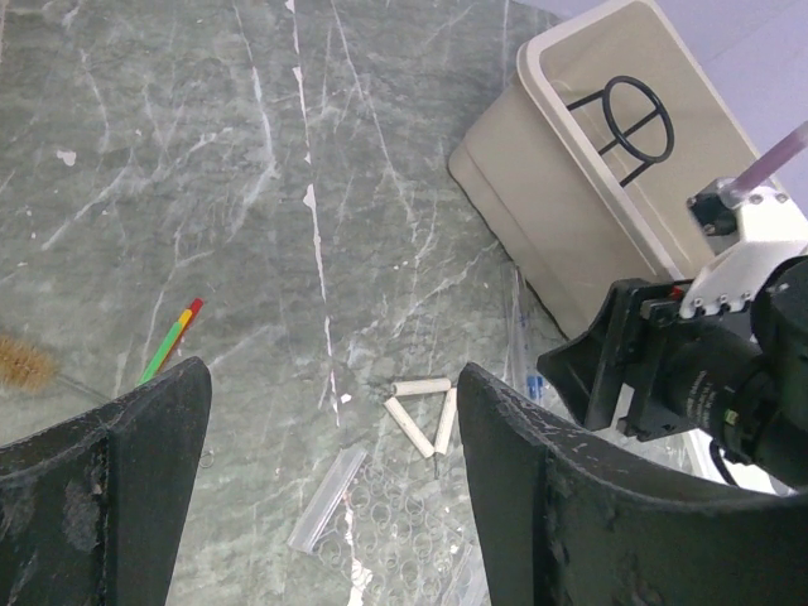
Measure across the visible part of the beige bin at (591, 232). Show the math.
True size ≈ 23.2 cm
Edge pixels: (497, 236), (712, 90)
Size in the image = √((712 - 497)² + (236 - 90)²) = 260 px
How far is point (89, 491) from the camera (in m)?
0.082
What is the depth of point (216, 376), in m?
0.375
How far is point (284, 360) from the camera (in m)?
0.399
